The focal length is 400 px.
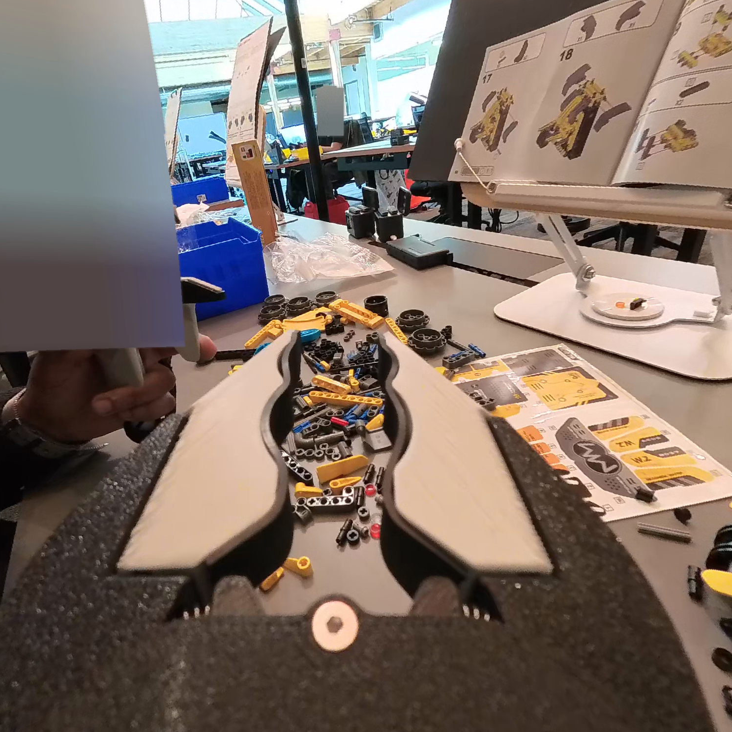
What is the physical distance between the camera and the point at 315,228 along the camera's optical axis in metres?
1.14

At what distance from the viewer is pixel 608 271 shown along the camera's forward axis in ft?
1.78

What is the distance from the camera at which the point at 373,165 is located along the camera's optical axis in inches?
111.72

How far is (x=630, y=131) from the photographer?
1.015ft

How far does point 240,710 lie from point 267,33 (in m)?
1.53

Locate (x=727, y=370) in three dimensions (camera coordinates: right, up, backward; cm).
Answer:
(28.5, -0.4, -33.3)

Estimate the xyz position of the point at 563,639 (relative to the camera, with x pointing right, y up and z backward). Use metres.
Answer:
(0.027, -0.038, -0.055)

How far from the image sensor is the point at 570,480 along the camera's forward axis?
0.26 metres

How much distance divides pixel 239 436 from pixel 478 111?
46.8cm

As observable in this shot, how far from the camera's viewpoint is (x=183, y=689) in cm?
4.4

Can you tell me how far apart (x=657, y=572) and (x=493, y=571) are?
204mm

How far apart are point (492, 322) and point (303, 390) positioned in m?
0.23

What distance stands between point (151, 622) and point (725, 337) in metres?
0.47

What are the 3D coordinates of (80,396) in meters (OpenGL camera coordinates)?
(-0.211, -0.022, -0.278)

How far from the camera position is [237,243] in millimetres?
546

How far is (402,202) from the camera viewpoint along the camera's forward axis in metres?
0.80

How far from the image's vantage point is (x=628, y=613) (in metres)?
0.06

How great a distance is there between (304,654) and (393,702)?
0.01 m
